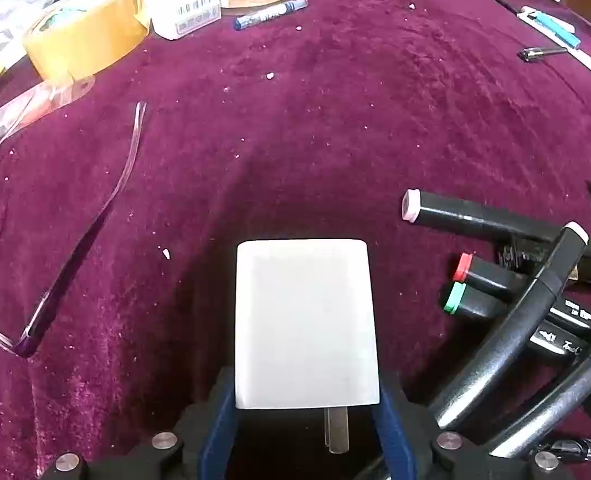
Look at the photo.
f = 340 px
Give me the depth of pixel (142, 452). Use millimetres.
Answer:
About 63 millimetres
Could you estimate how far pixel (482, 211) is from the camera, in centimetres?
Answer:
About 14.0 centimetres
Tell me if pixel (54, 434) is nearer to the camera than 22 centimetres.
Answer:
Yes
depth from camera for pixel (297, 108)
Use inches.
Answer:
About 7.2 inches
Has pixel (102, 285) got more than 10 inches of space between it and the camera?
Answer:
No
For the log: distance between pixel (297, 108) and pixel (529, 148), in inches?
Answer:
About 6.0 inches
